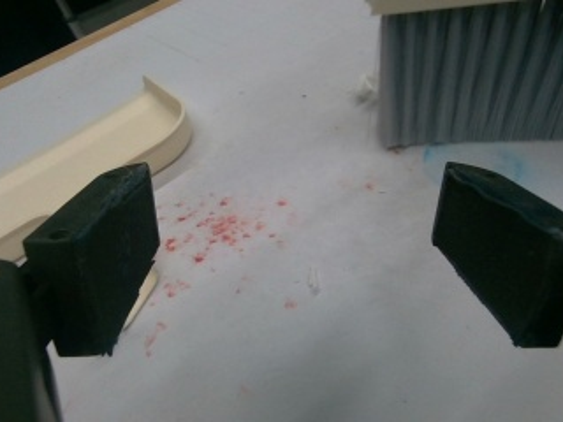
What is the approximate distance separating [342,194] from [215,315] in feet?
0.285

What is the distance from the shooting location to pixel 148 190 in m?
0.099

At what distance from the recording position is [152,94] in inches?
11.45

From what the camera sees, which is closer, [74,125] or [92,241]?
[92,241]

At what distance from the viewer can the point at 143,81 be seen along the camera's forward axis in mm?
298

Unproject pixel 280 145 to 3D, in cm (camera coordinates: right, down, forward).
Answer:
(-0.1, -4.0, 23.3)

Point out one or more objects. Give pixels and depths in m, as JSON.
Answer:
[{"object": "dustpan", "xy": [53, 167], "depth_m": 0.262}]

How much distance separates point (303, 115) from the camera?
248mm

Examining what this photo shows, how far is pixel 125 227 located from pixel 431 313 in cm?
11.8

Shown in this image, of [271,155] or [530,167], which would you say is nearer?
[530,167]

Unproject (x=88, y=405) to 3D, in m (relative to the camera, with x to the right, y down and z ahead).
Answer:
(-0.076, 0.077, 0.149)

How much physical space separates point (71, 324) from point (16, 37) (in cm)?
177.0

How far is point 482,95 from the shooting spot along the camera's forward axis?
0.187 m

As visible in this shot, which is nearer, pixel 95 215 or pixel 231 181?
pixel 95 215

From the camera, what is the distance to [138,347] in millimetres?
162

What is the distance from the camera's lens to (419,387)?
0.132 meters

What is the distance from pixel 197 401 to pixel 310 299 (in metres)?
0.059

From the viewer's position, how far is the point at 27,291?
0.068 meters
